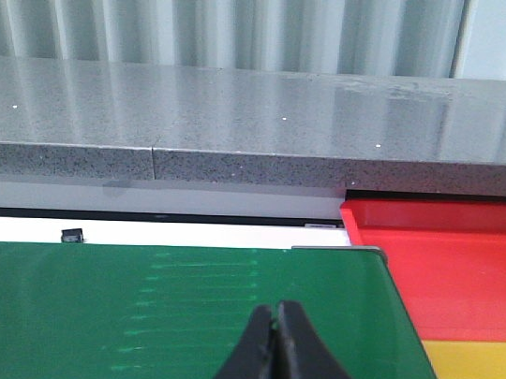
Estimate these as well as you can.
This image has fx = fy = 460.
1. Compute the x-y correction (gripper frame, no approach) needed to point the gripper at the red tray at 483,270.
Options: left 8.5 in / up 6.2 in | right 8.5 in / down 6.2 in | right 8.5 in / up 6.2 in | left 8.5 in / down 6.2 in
right 8.5 in / down 6.2 in
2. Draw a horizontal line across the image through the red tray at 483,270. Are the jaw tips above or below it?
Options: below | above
below
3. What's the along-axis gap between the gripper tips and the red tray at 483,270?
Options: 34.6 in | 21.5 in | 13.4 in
13.4 in
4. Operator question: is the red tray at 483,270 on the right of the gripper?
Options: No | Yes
Yes
